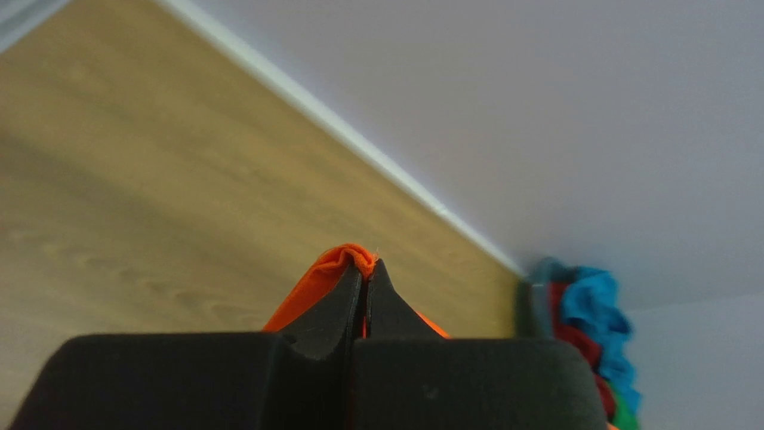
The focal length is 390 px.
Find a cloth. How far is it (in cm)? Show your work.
Position in the image: (590, 312)
Edge pixels: (578, 271), (619, 393)
Span in the image = sqrt((619 - 578)**2 + (393 - 271)**2) = 129 px
Physical span ~ 24.5 cm
Distance = focal length * physical span / span in the image = 390 * 24.5 / 129 = 74.1 cm
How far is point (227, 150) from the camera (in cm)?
48.3
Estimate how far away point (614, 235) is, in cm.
73.3
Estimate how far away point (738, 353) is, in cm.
75.7
